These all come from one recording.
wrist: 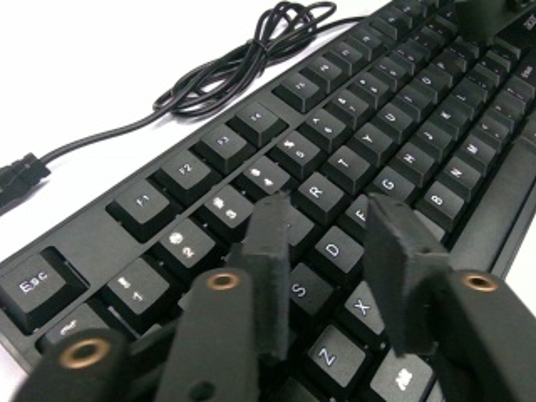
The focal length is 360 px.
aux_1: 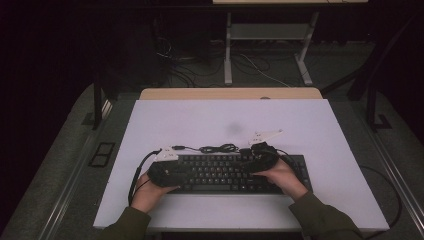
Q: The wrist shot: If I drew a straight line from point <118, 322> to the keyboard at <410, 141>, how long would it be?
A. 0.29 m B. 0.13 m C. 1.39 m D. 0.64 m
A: B
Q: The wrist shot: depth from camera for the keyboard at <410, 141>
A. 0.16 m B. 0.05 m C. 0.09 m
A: A
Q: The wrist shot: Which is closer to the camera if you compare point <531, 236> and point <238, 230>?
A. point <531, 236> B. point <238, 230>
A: B
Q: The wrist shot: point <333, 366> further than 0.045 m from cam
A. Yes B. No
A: A
